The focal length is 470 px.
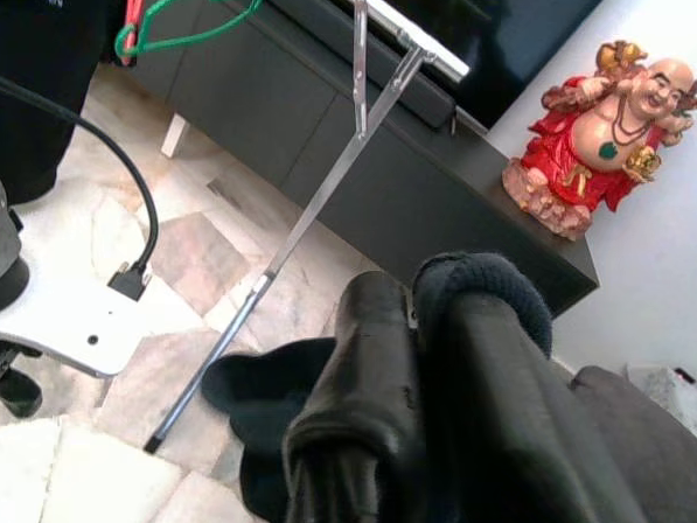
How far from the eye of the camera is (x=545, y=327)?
0.261 ft

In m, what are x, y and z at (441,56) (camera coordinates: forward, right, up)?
(0.561, 0.113, 0.248)

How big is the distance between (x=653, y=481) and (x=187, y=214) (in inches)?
46.87

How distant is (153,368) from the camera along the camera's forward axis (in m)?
0.97

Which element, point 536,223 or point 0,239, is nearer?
point 0,239

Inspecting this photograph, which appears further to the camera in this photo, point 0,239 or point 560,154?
point 560,154

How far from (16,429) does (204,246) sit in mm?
605

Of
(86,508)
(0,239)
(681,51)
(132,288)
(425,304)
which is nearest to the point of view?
(425,304)

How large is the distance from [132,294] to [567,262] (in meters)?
1.03

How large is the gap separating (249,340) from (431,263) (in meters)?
1.12

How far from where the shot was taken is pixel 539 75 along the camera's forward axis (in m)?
1.25

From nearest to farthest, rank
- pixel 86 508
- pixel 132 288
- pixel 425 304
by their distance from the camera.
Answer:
pixel 425 304, pixel 132 288, pixel 86 508

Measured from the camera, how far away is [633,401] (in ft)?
2.58

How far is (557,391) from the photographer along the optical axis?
0.221ft

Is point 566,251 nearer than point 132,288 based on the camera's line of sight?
No

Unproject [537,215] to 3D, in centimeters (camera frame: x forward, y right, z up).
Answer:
(117.2, 47.5, 11.6)

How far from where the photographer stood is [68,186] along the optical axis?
3.715ft

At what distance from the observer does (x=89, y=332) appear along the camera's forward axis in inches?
10.93

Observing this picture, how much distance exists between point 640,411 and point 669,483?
0.11 m

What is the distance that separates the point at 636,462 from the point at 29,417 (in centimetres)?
98.9

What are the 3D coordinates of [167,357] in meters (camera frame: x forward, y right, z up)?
(1.006, -0.386, -0.206)

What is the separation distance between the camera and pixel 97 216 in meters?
1.13

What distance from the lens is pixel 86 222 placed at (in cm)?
110.3
